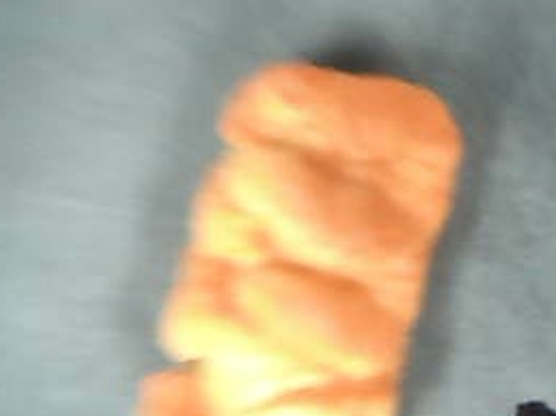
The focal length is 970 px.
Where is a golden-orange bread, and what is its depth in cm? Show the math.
Pixel: (296, 302)
Edge pixels: (180, 267), (411, 332)
Apparent size = sqrt((411 - 180)**2 + (332 - 267)**2) = 240 px
Actual size ~ 5.6 cm
Depth = focal length * actual size / apparent size = 970 * 5.6 / 240 = 22.6 cm
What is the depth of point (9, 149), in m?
0.290
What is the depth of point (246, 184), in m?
0.225
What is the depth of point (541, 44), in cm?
24.4
